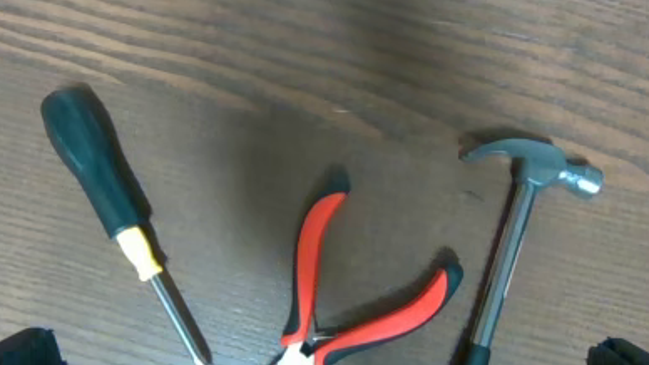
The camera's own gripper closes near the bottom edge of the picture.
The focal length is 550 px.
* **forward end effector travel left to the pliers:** 11.6 cm
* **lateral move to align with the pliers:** 0.7 cm left
